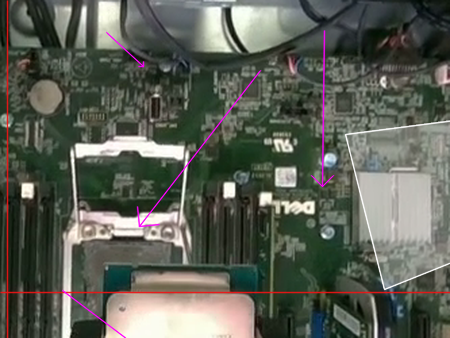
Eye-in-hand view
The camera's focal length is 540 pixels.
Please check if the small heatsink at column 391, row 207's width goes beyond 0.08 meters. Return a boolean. false
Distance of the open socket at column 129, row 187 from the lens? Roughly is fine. 0.32 meters
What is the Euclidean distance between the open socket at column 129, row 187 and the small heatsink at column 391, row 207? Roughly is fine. 0.16 meters
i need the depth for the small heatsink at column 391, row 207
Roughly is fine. 0.32 meters
